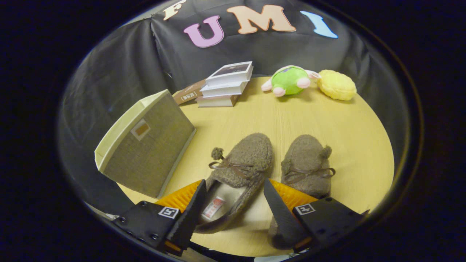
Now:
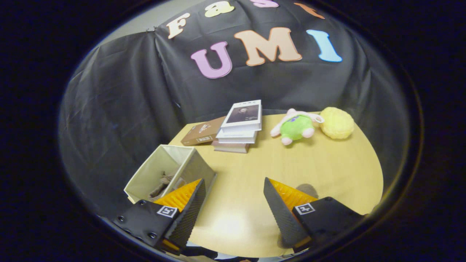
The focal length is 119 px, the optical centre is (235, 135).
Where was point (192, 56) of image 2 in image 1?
[185, 30]
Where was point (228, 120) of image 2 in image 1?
[214, 75]
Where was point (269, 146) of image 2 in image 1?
[260, 100]
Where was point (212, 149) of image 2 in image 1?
[196, 106]
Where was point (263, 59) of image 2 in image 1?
[255, 28]
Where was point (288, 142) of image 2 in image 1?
[281, 92]
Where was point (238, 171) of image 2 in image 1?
[221, 124]
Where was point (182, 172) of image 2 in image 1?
[145, 113]
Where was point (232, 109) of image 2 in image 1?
[221, 68]
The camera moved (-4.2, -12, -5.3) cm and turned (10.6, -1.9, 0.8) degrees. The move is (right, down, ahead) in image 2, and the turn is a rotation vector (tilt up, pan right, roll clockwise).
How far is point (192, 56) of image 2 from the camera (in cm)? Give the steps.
Same point in image 1: (185, 30)
Lens distortion: too large to triangulate
Depth by eye ≈ 70.0 cm
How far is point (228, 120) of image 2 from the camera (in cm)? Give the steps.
Same point in image 1: (214, 75)
Lens distortion: too large to triangulate
Depth by eye ≈ 52.8 cm
